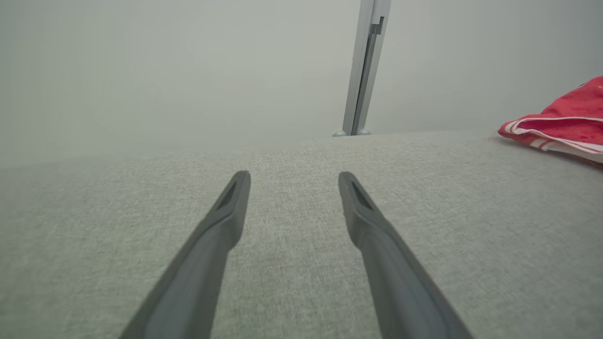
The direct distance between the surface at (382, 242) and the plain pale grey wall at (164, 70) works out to 21.1 in.
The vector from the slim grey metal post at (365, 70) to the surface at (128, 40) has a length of 19.6 in.
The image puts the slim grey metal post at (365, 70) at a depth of 21.5 in.
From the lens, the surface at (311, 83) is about 20.7 in away.
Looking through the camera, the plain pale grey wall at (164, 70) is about 18.0 in away.
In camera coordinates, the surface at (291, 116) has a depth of 22.0 in.
